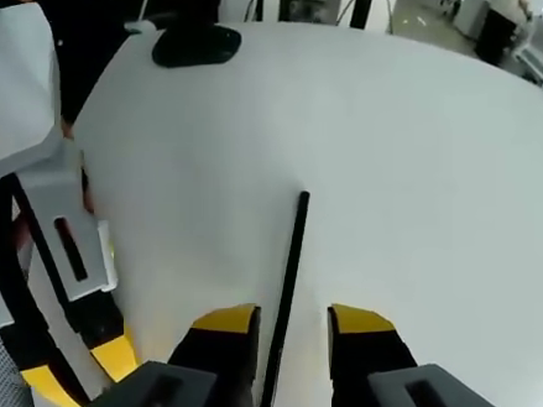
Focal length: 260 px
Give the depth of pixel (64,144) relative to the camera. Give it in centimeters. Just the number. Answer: 8.1
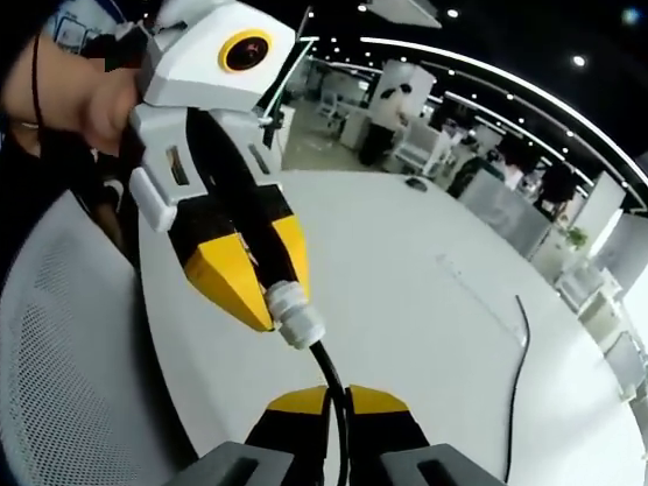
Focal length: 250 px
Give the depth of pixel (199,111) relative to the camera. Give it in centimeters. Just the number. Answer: 11.9
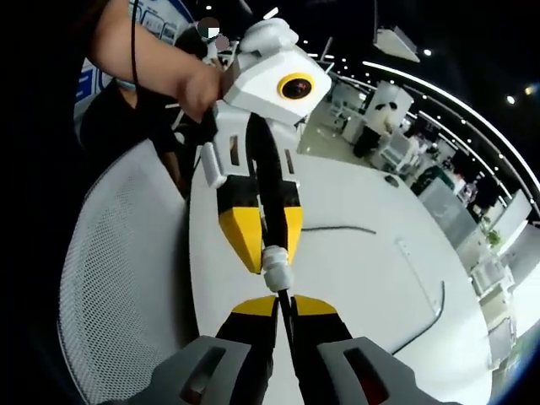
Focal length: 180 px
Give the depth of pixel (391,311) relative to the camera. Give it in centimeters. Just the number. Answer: 29.7
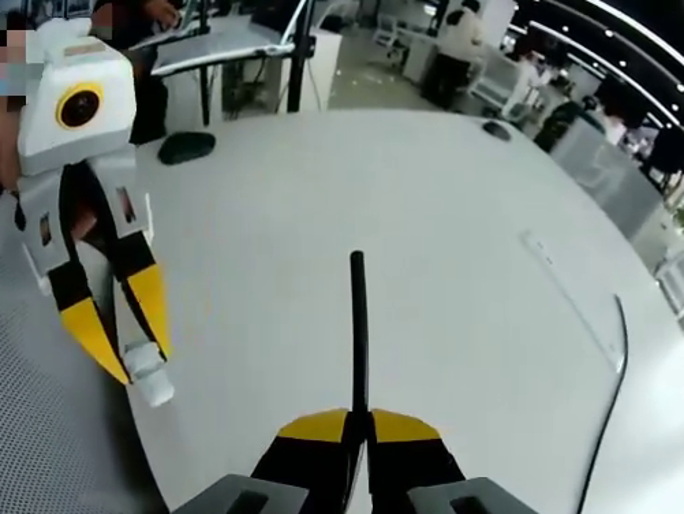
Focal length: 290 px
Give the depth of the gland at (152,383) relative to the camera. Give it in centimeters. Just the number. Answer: 10.6
